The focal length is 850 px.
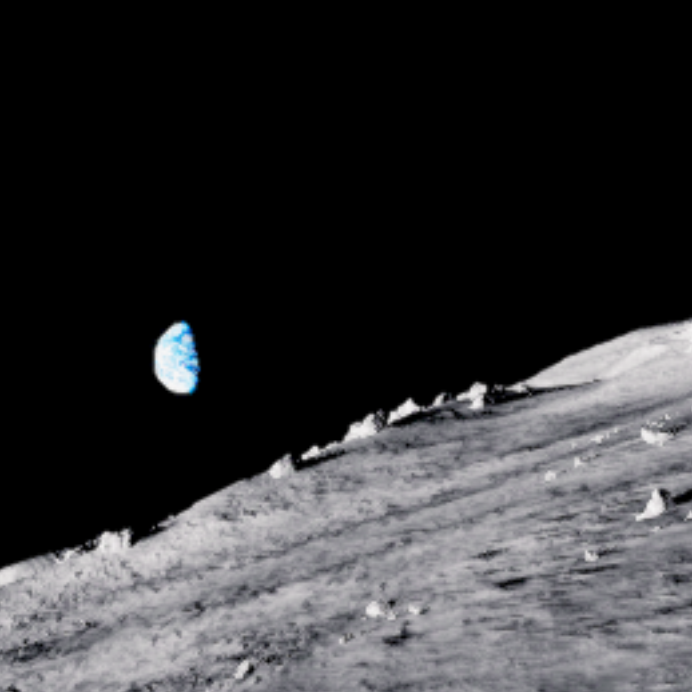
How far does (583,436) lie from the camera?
6015 cm

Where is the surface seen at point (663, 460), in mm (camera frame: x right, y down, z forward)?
(9805, 4043, 29862)

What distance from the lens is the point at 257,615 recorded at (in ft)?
91.0

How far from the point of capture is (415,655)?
1364cm

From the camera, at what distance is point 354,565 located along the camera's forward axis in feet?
107

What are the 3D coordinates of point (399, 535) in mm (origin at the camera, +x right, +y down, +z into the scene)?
(2042, 8547, 37605)

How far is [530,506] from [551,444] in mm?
32401

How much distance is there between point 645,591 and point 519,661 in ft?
8.29

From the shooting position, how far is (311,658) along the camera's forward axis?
16590 millimetres

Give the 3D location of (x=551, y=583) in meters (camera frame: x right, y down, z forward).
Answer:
(3.50, 4.38, 15.85)

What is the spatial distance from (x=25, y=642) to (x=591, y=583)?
174 feet

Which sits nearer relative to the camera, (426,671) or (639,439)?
(426,671)

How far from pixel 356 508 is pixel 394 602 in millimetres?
44919

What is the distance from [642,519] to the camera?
1959 cm

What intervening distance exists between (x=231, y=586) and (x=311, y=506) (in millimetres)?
34720

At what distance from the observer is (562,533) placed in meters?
22.0

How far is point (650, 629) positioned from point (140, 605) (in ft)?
158

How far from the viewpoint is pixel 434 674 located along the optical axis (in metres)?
12.0

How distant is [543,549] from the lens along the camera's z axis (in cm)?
2044
